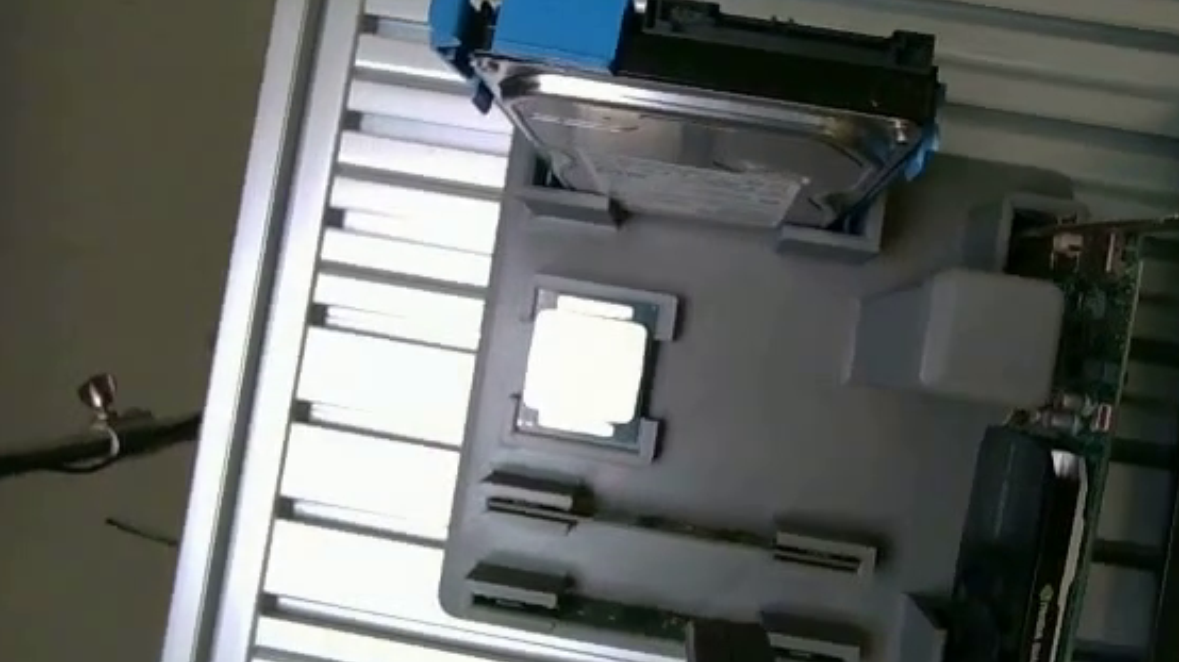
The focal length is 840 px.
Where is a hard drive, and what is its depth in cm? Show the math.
Location: (688, 109)
Edges: (451, 62), (930, 151)
Size in pixels = √((930 − 451)² + (151 − 62)²) = 487 px
True size ≈ 11.2 cm
Depth = focal length × true size ÷ size in pixels = 840 × 11.2 ÷ 487 = 19.3 cm
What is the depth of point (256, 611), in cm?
33.8
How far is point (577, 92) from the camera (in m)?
0.181
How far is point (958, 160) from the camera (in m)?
0.324
